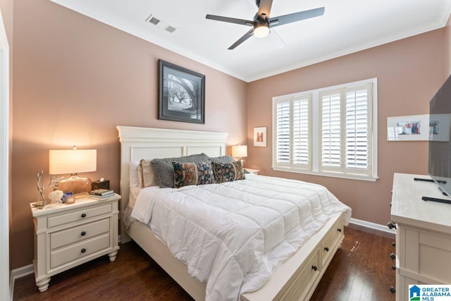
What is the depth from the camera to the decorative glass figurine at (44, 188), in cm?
197.6
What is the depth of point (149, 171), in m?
2.441
